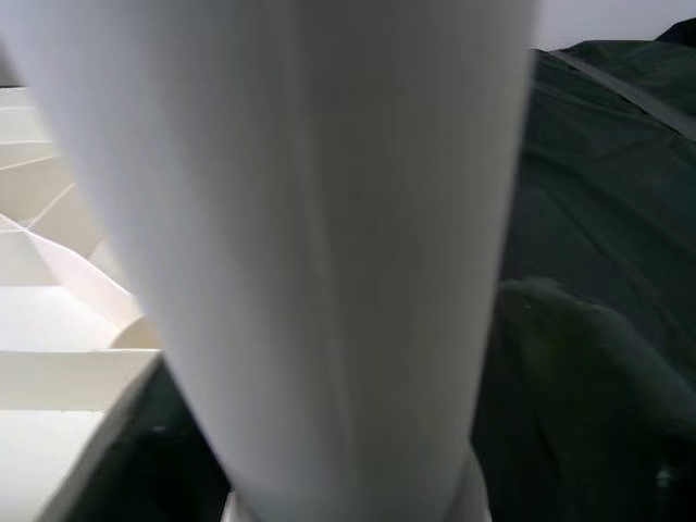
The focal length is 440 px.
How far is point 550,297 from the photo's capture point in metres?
0.073

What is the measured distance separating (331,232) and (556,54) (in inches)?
20.91

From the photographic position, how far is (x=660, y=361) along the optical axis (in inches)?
2.45

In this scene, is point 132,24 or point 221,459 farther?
point 221,459

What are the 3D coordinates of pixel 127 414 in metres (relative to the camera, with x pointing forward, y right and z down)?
(0.061, -0.031, 0.022)

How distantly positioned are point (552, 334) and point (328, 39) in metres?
0.054

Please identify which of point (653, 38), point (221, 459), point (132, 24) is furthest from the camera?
point (653, 38)

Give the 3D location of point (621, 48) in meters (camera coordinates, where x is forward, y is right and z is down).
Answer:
(0.468, 0.293, -0.220)

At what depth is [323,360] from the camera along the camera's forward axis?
0.057m

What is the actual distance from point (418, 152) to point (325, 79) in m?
0.013

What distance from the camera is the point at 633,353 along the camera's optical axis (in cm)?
6.2

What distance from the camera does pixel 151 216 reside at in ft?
0.170

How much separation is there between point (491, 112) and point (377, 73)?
0.72 inches

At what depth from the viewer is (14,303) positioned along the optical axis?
20.0 cm

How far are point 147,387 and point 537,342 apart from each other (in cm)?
5.9

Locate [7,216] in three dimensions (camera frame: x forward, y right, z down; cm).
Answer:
(24.7, -19.2, -2.1)

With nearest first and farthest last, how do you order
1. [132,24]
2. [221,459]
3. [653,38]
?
[132,24], [221,459], [653,38]

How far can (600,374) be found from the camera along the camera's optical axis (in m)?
0.062

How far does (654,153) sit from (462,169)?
0.326 m

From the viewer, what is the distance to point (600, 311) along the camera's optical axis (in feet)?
0.225

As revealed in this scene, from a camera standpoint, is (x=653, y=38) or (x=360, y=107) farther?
(x=653, y=38)

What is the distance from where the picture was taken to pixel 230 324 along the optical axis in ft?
0.183

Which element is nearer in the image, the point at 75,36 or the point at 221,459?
the point at 75,36
